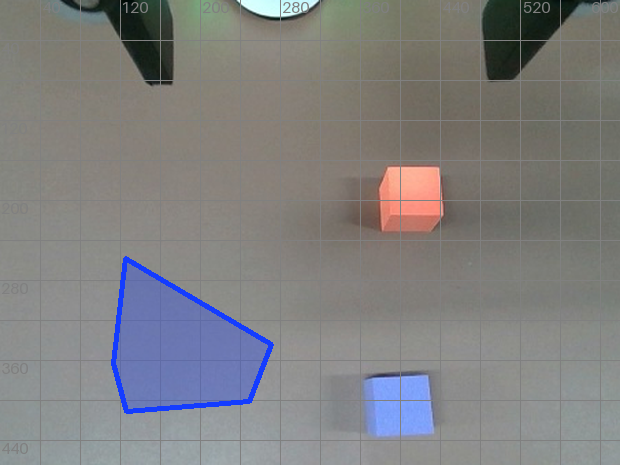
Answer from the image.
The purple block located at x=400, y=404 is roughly 6.8 cm across.
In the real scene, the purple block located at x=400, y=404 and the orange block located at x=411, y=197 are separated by 23.2 cm, point to point.
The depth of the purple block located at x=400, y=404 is 54.8 cm.
